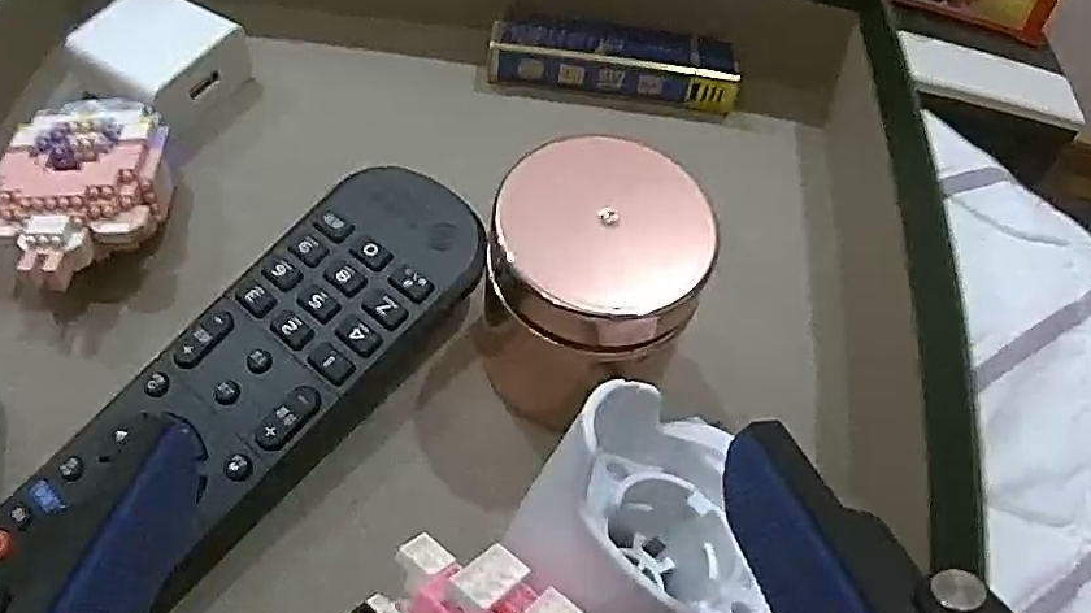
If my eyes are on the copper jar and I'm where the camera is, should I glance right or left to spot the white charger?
Left.

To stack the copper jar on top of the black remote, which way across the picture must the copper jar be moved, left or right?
Left.

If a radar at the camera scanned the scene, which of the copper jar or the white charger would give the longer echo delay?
The white charger.

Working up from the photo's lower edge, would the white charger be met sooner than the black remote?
No.

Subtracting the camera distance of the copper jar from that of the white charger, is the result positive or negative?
Positive.

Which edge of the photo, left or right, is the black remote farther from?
Right.

